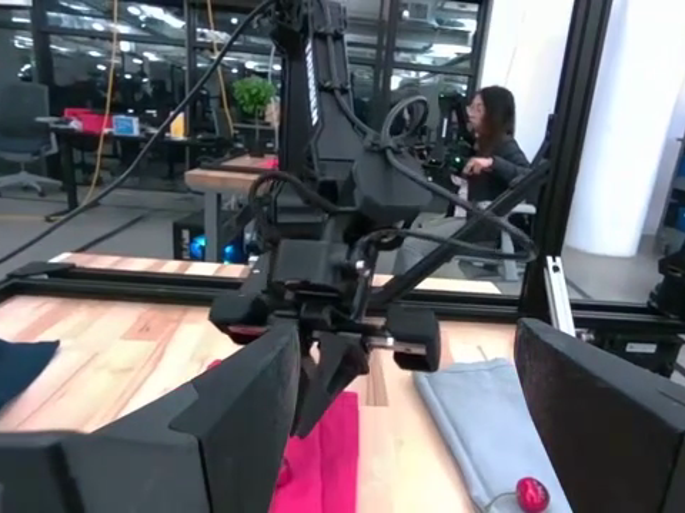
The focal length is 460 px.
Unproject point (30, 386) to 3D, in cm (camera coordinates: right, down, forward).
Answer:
(-29.5, 12.4, 44.6)

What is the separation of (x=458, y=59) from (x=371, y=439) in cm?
490.9

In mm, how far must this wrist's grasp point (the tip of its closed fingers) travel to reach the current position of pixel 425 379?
400

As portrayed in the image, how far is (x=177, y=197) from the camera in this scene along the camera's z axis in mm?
4551

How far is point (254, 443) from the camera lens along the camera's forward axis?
76mm

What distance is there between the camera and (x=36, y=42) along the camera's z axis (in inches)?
164.31

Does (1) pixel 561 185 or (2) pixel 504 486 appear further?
(1) pixel 561 185

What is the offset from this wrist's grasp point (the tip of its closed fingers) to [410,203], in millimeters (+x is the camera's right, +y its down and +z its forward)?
(37, -61, 245)

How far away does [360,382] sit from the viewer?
1.613 feet

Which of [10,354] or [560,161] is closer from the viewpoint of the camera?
[10,354]

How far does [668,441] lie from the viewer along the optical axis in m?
0.06

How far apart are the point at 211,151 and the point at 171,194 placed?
106.6 centimetres

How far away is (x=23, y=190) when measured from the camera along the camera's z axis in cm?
430.6

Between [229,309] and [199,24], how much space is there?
460.0 cm

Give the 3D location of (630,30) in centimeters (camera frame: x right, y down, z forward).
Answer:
(233.7, -183.8, 363.2)

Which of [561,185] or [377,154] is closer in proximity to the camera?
[377,154]

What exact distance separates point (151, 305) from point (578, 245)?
170.21 inches

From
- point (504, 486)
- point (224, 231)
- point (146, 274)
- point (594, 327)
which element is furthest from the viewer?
point (224, 231)

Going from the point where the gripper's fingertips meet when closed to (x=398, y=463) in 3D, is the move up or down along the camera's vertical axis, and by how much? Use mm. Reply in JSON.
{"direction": "down", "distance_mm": 151}

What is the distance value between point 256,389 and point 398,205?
0.29 metres

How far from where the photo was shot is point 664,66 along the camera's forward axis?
3610 millimetres

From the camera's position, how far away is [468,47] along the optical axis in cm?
463.1

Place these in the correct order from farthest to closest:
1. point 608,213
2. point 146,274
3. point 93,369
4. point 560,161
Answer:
point 608,213, point 146,274, point 560,161, point 93,369

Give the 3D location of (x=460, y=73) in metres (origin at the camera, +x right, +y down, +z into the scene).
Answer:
(1.207, -1.873, 4.677)

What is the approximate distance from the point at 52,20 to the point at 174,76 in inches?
43.35

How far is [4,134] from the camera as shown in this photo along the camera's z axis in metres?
3.98

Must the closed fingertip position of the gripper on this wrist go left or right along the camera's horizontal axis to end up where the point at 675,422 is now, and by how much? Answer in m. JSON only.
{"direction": "right", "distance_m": 0.029}
